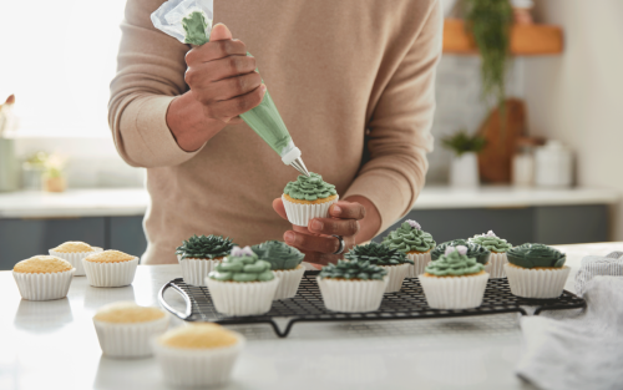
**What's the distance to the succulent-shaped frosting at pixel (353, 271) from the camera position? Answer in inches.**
36.8

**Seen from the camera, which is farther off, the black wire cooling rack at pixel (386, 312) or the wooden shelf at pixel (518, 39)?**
wooden shelf

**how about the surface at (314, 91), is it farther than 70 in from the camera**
no

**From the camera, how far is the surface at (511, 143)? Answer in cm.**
269.9

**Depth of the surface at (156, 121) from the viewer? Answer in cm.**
118.0

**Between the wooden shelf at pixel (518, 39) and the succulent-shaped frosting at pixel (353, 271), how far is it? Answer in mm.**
1700

